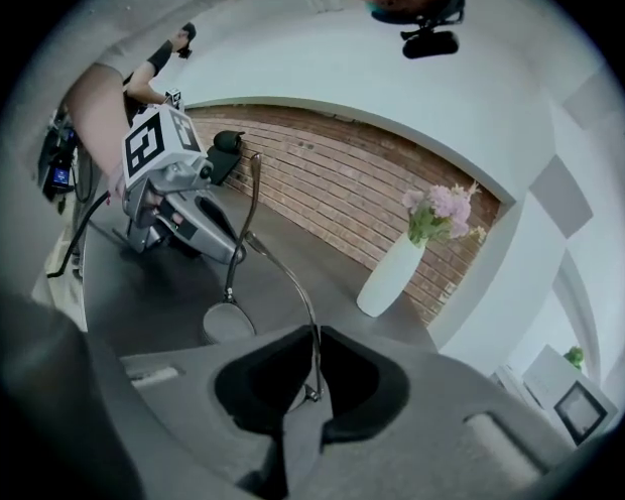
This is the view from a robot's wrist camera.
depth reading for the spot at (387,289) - 29 centimetres.
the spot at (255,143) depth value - 95 centimetres.
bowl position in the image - No bowl in view.
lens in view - Yes.
